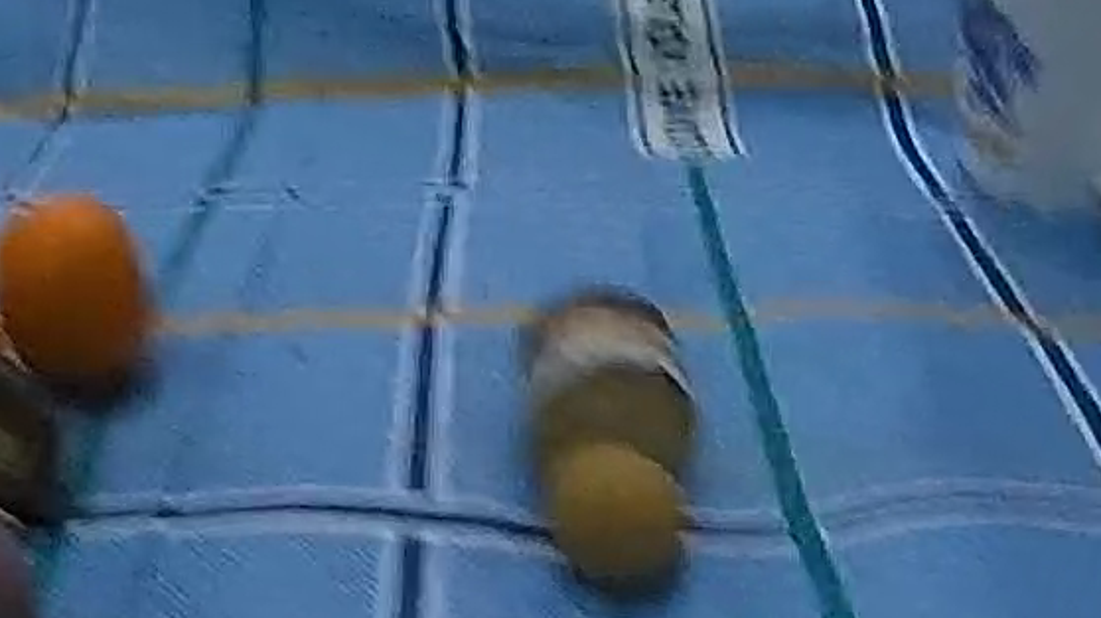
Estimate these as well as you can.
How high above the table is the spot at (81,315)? 0.022 m.
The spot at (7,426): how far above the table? 0.019 m.
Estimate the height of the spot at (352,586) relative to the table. 0.000 m.
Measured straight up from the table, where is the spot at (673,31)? 0.026 m.
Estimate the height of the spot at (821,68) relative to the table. 0.015 m.
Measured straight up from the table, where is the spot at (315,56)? 0.018 m.
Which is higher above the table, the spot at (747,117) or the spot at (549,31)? The spot at (549,31).
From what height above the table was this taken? 0.149 m.
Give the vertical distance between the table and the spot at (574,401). 0.020 m.
